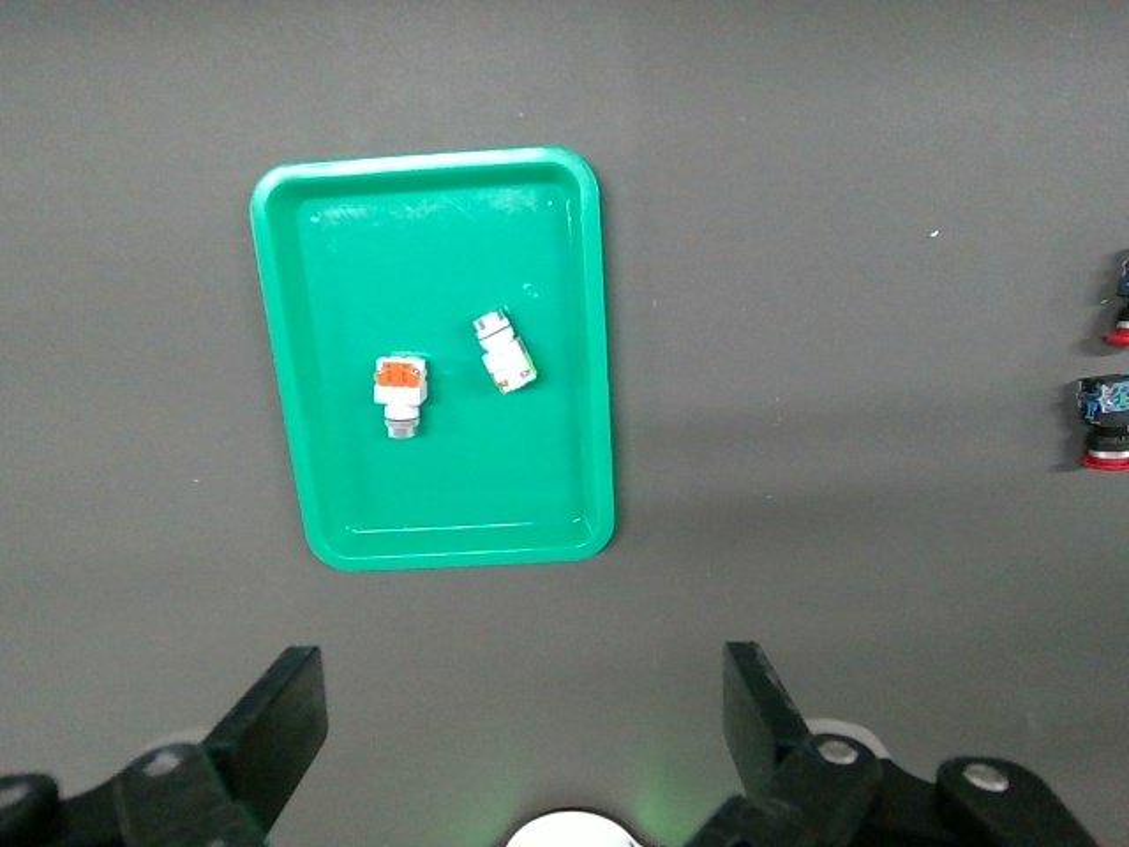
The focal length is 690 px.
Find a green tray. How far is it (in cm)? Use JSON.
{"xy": [385, 254], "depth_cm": 54.6}
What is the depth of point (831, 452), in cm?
58.7
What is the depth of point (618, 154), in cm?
52.5
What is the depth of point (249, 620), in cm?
63.6
